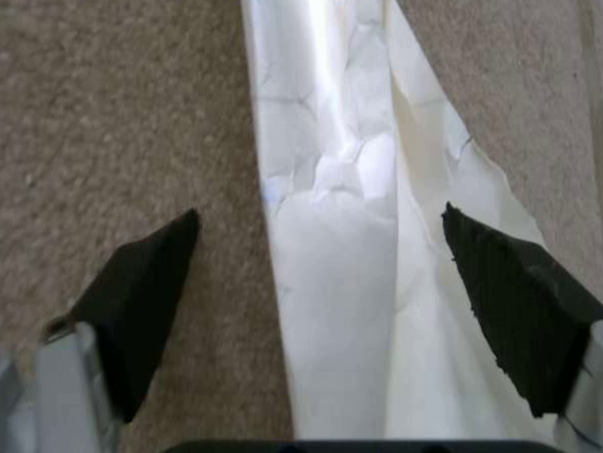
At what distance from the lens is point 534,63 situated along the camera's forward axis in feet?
0.819

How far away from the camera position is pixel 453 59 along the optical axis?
0.652ft

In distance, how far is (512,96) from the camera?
0.749ft

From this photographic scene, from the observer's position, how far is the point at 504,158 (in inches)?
8.45

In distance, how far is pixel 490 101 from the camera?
0.705 feet

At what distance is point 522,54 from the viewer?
9.52 inches

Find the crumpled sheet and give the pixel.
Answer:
[336,287]

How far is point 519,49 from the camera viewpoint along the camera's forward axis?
0.791 feet

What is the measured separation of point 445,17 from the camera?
19.9 cm
